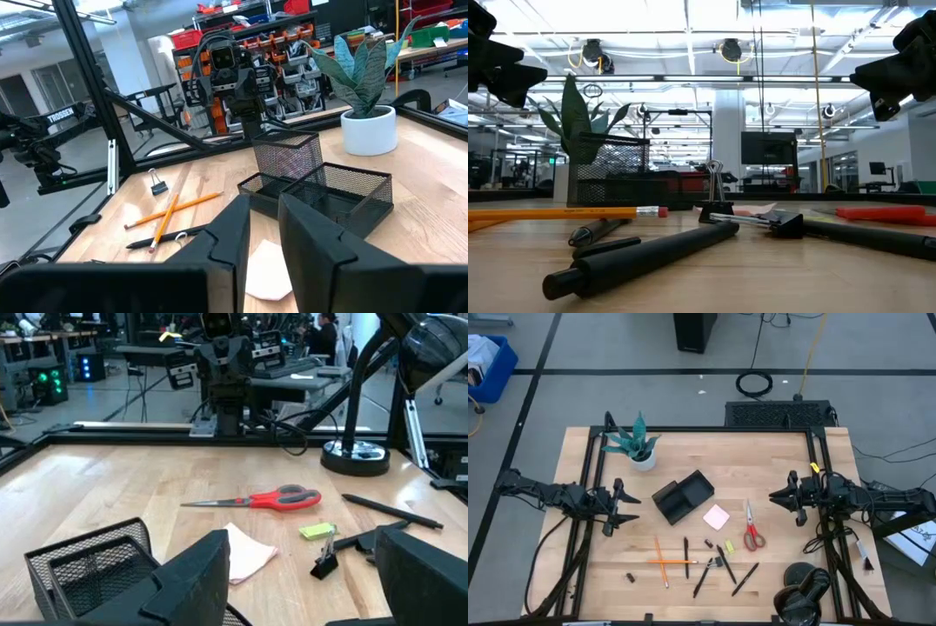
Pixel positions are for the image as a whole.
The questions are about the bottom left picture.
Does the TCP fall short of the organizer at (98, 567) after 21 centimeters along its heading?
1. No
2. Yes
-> 1
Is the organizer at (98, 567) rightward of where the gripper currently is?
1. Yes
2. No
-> 2
